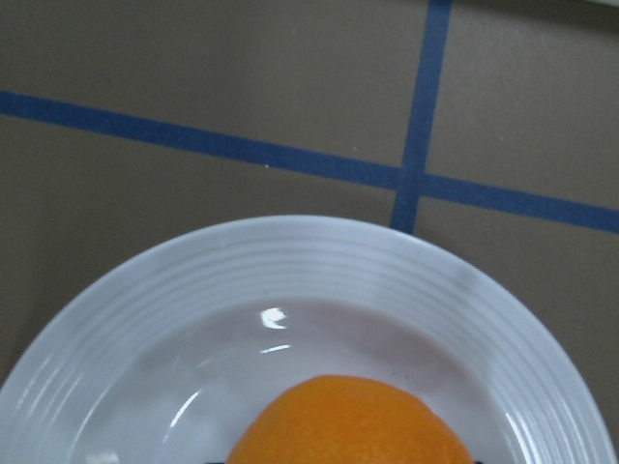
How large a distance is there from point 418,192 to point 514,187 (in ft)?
0.133

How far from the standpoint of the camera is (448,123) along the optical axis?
0.625ft

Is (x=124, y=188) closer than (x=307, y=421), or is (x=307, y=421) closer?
(x=307, y=421)

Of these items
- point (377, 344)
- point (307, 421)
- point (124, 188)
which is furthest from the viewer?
point (124, 188)

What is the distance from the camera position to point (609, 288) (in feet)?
0.617

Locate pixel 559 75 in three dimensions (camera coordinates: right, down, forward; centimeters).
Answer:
(10.7, -6.8, 19.1)

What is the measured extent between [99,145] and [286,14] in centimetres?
9.7

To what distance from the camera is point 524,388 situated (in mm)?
153

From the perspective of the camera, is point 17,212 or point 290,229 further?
point 17,212

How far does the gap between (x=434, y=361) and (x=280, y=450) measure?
0.064 m

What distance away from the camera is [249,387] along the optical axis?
6.69 inches

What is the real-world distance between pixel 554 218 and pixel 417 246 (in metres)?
0.077

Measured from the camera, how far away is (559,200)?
189mm

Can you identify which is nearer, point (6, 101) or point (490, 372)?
point (490, 372)

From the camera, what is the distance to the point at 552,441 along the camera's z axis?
152 mm

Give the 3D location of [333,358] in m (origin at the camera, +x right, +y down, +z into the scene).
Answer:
(0.009, 0.047, 0.170)

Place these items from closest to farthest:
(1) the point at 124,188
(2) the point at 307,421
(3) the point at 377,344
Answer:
1. (2) the point at 307,421
2. (3) the point at 377,344
3. (1) the point at 124,188

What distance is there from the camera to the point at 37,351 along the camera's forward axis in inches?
5.95

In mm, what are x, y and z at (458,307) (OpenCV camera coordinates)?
(51, 25, 154)

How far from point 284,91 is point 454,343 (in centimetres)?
12.1

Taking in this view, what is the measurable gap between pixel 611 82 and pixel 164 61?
19.1 cm

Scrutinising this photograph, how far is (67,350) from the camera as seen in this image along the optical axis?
0.152 metres

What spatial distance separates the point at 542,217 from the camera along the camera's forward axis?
0.620 ft
